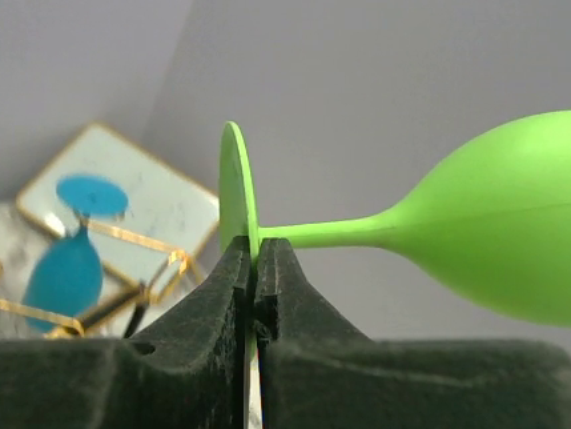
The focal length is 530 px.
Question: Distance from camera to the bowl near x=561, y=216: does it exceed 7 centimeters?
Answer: Yes.

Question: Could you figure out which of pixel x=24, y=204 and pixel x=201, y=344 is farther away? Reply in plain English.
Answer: Between pixel x=201, y=344 and pixel x=24, y=204, the one that lies farther from the camera is pixel x=24, y=204.

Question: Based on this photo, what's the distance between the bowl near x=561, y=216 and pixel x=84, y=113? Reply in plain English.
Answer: The distance separating the bowl near x=561, y=216 and pixel x=84, y=113 is roughly 90.6 centimeters.

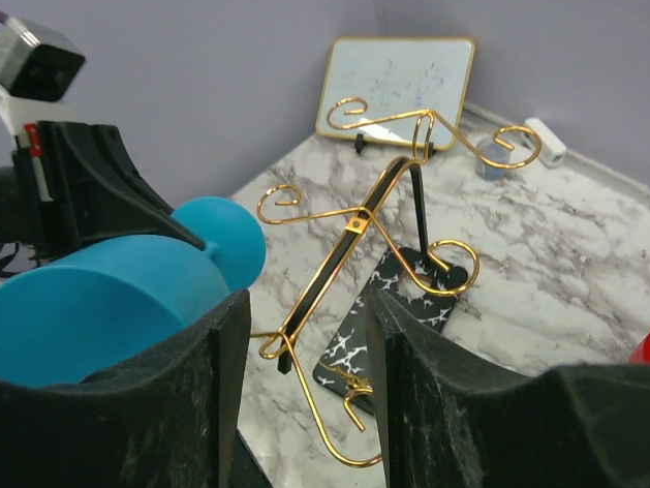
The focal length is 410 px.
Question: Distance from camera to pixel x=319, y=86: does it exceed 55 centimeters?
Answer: Yes.

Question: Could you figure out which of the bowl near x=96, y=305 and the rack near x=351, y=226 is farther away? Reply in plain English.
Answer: Between the rack near x=351, y=226 and the bowl near x=96, y=305, the one that lies farther from the camera is the rack.

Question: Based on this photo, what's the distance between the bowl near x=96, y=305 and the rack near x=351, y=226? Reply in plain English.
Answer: The distance separating the bowl near x=96, y=305 and the rack near x=351, y=226 is roughly 29.4 centimeters.

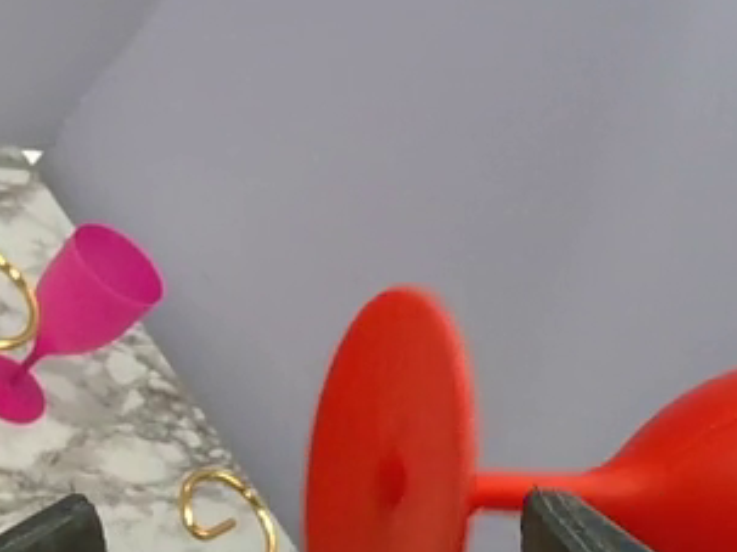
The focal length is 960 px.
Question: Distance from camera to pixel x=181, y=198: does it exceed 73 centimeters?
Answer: Yes.

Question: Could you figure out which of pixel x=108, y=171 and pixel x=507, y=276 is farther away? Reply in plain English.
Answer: Between pixel x=507, y=276 and pixel x=108, y=171, the one that lies farther from the camera is pixel x=108, y=171.

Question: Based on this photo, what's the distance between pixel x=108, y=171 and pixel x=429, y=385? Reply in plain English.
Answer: The distance separating pixel x=108, y=171 and pixel x=429, y=385 is roughly 99.0 centimeters.

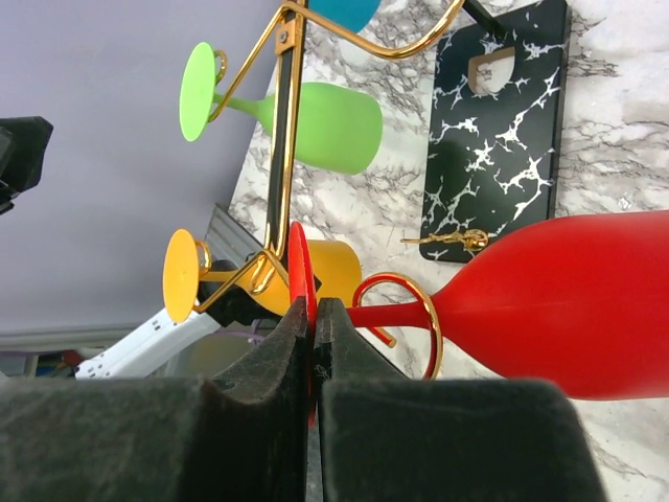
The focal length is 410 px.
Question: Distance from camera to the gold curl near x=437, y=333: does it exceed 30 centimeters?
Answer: No.

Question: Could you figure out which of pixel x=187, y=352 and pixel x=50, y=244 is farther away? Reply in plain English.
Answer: Between pixel x=50, y=244 and pixel x=187, y=352, the one that lies farther from the camera is pixel x=187, y=352.

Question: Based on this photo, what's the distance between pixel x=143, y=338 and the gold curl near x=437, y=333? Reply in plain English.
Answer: The distance separating pixel x=143, y=338 and the gold curl near x=437, y=333 is roughly 50.7 centimeters.

